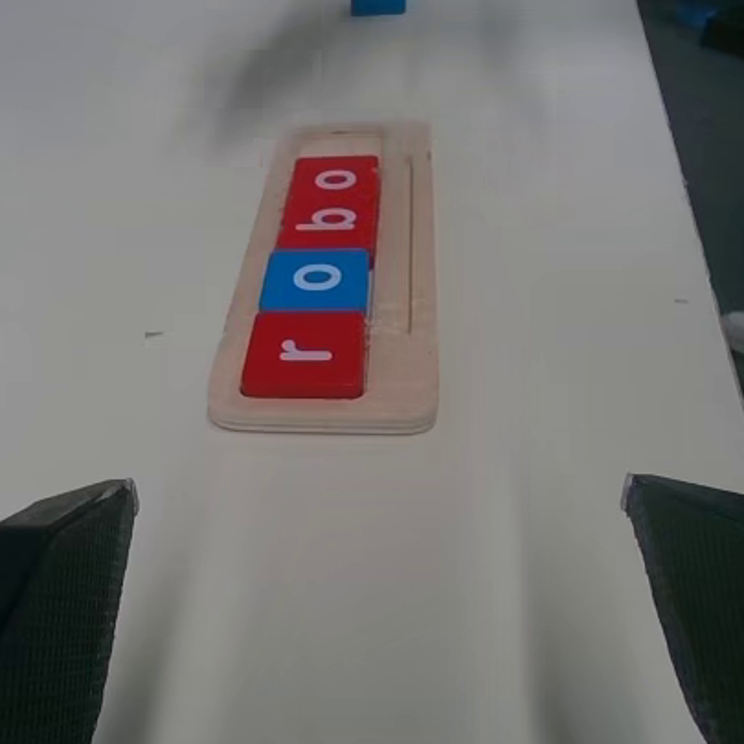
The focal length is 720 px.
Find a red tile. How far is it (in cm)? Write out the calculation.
Pixel: (304, 353)
Edges: (247, 355), (364, 355)
Span in pixels = 364 − 247 = 117 px
True span ≈ 3.1 cm
Depth = focal length × true span ÷ span in pixels = 720 × 3.1 ÷ 117 = 19.1 cm
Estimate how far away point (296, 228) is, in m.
0.230
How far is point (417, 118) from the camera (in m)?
0.289
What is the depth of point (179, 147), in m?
0.285
